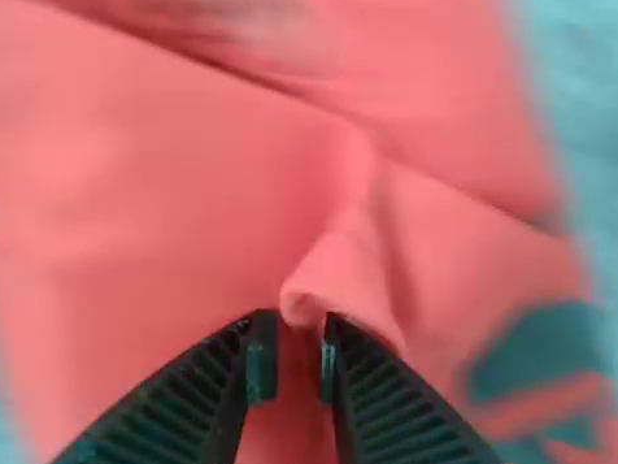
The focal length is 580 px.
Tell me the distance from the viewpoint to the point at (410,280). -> 12.8 centimeters
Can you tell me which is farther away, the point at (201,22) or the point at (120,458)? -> The point at (201,22)
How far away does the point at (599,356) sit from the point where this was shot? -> 14.2 centimeters
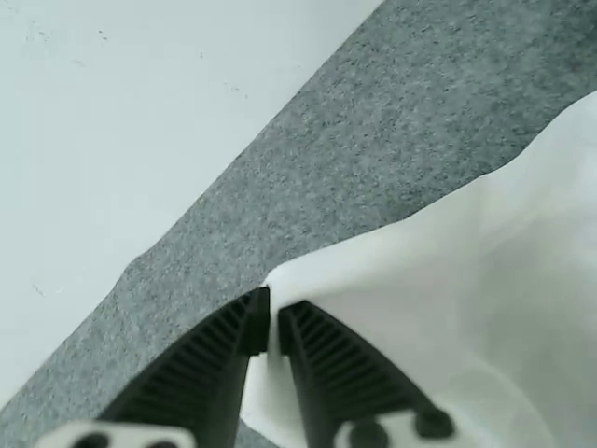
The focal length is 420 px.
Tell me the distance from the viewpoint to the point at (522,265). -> 17.3 centimeters
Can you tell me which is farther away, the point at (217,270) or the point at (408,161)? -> The point at (217,270)
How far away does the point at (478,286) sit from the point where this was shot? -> 17.9 centimeters
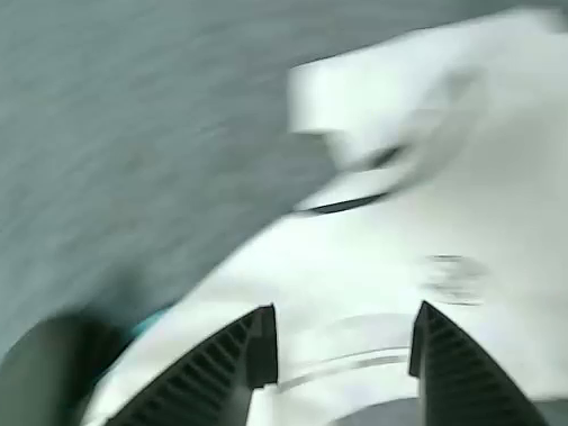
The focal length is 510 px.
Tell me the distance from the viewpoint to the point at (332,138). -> 28.8 centimeters
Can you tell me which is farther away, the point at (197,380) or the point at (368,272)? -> The point at (368,272)
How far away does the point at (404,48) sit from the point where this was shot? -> 28.5 centimeters
